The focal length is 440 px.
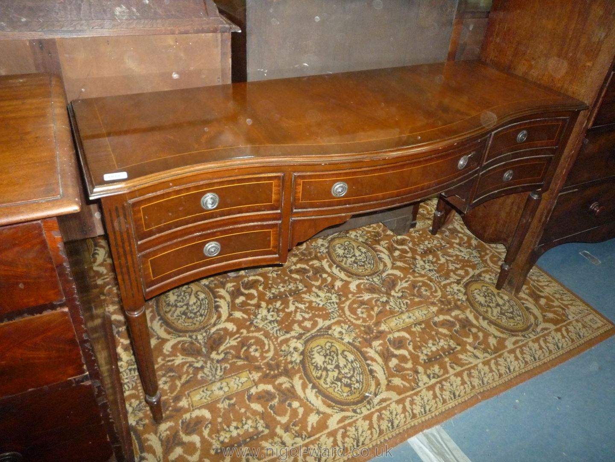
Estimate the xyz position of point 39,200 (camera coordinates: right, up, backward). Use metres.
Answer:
(-0.53, 0.06, -0.88)

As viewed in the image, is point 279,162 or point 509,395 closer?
point 279,162

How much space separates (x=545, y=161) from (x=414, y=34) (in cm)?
83

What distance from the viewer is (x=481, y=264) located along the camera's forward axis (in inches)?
102

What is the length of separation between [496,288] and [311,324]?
108 cm

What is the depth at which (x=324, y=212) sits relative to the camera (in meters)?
1.44

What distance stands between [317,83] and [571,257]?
2.01m

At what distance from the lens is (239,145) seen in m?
1.29

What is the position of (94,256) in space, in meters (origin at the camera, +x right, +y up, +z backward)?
(-1.14, -0.13, -2.37)

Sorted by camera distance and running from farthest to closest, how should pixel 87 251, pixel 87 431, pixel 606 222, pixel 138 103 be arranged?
1. pixel 606 222
2. pixel 87 251
3. pixel 138 103
4. pixel 87 431

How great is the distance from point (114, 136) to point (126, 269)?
382 millimetres

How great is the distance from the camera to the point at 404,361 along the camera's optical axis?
6.51ft

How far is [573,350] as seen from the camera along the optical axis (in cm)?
213

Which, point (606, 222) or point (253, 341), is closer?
point (253, 341)

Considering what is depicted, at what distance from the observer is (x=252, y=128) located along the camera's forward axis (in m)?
1.39

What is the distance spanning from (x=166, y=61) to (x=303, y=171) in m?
0.72

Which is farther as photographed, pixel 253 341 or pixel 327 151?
pixel 253 341

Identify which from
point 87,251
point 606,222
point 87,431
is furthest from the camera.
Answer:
point 606,222

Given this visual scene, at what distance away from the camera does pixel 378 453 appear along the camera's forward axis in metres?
1.65

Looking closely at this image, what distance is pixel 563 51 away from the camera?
6.25ft

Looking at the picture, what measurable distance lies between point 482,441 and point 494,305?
0.79m

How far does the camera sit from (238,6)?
1.61m

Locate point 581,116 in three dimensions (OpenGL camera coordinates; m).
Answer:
(1.20, 0.50, -1.94)
